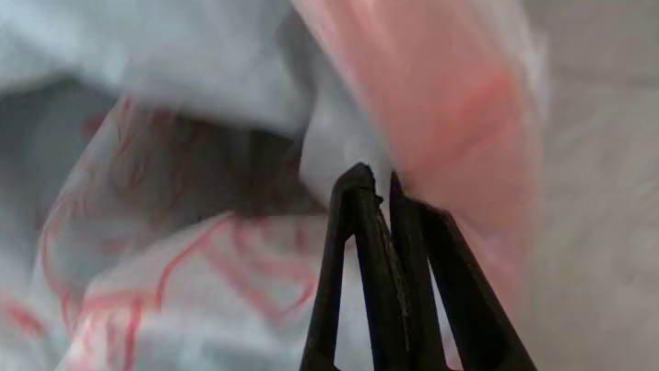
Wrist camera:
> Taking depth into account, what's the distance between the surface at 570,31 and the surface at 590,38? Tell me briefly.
My estimate is 1.2 cm.
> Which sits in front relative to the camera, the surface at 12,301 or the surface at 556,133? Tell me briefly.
The surface at 12,301, it seems.
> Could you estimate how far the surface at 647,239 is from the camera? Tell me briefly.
39.3 cm or so.
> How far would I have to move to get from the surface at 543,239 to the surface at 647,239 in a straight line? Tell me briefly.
Looks like 6.8 cm.
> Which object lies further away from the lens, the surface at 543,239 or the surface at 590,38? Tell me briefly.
It's the surface at 543,239.
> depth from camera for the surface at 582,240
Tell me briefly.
About 41.1 cm from the camera.
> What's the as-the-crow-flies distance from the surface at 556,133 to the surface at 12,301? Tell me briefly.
31.9 cm or so.
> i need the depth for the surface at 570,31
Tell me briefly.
It's 34.7 cm away.
